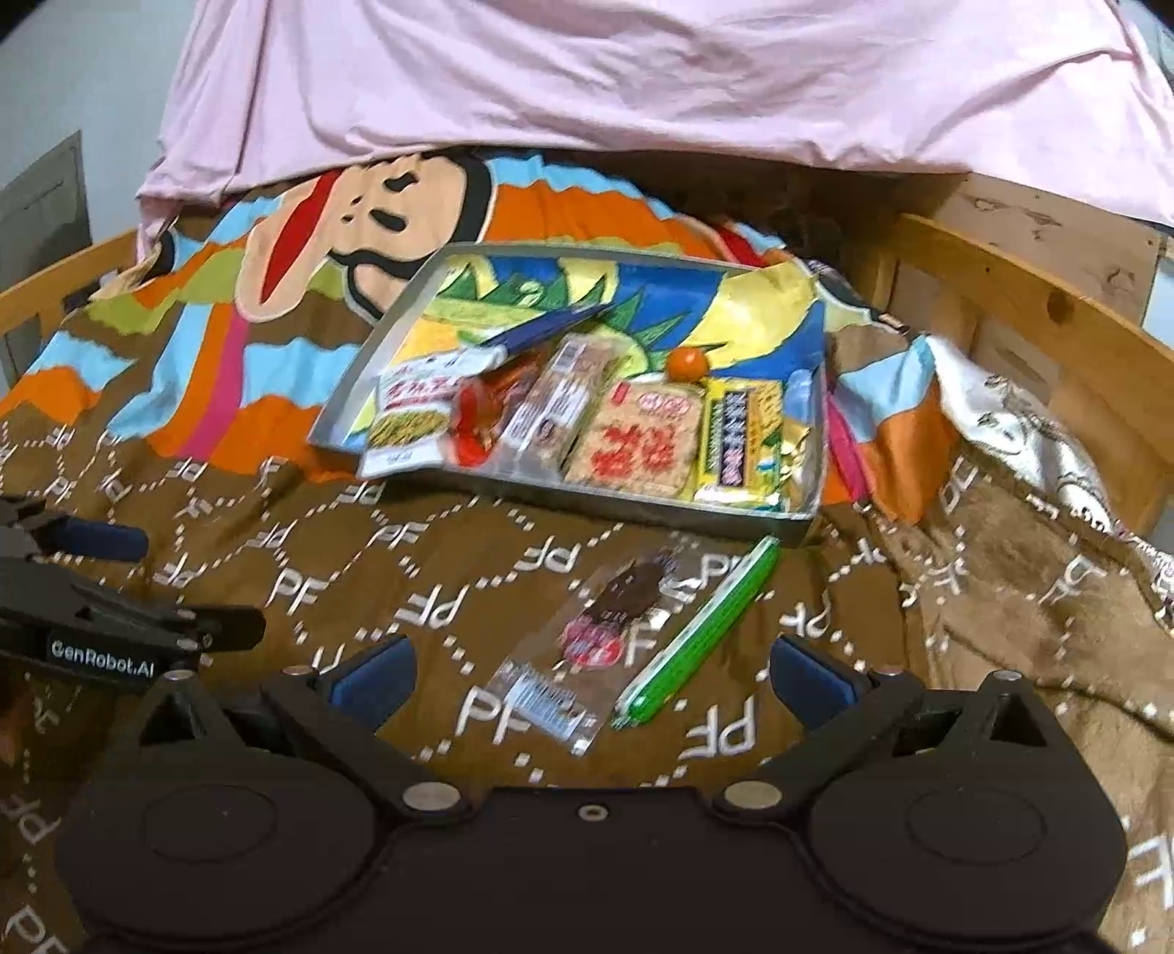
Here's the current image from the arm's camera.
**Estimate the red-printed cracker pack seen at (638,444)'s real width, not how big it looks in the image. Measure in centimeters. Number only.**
7.5

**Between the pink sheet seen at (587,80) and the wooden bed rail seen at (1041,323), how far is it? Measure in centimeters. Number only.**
51.8

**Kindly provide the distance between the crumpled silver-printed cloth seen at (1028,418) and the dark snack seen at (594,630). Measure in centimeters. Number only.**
28.0

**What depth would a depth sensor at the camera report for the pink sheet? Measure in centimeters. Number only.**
47.9

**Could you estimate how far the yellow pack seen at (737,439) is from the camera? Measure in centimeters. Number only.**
33.4

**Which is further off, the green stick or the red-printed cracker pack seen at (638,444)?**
red-printed cracker pack

